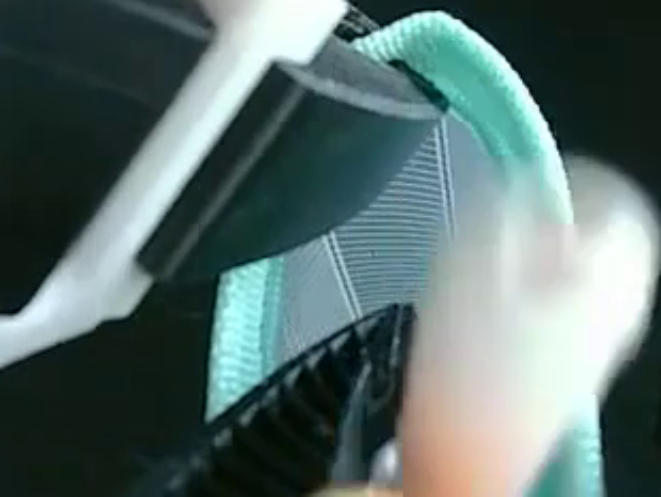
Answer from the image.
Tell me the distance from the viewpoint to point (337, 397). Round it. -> It's roughly 11 cm from the lens.
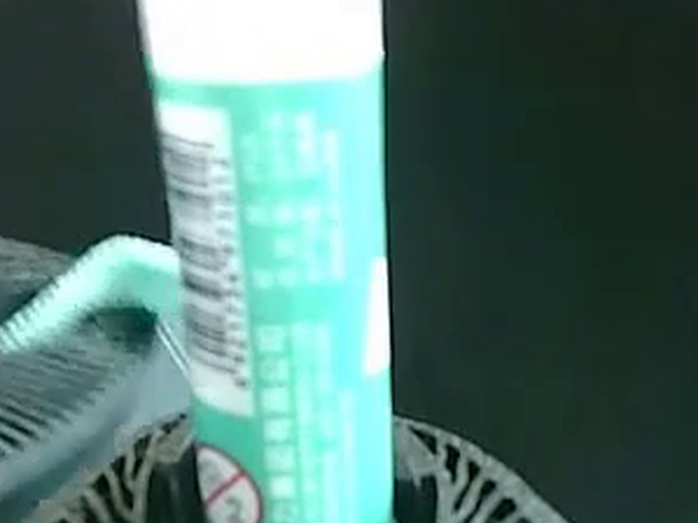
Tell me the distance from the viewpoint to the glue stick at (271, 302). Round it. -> It's roughly 11 cm from the lens.
